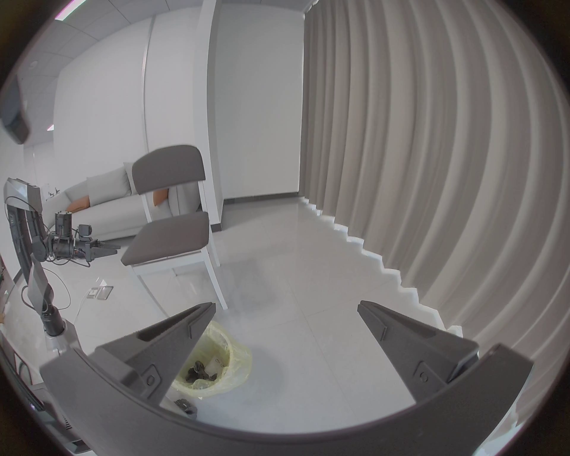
> What's the distance to the point at (227, 143) from the camera position (cm)? Leave out the unit.
180
> Say the depth of the point at (230, 212). Give it in cm. Leave out the unit.
214
> Looking at this photo, what's the depth of the point at (199, 268) (cm)? Leave out the unit.
107
> How far would I have to move to get from the point at (199, 268) to the point at (230, 212) in a straight line (cm)? Leave out the unit.
121
